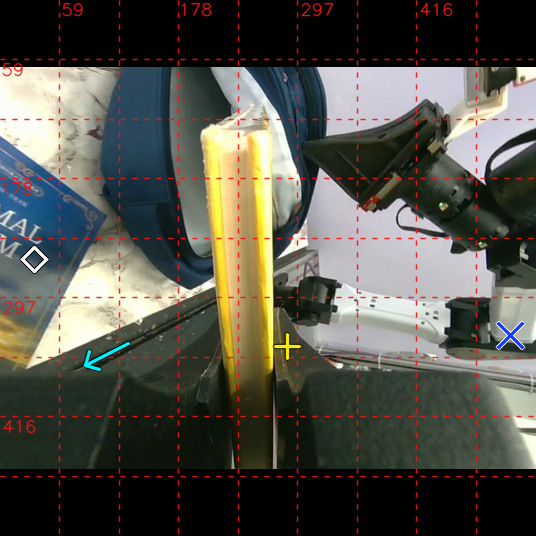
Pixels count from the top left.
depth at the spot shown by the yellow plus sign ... 10 cm
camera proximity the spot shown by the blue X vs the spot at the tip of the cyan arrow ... the spot at the tip of the cyan arrow
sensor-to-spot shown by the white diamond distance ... 26 cm
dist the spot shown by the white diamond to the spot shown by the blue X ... 58 cm
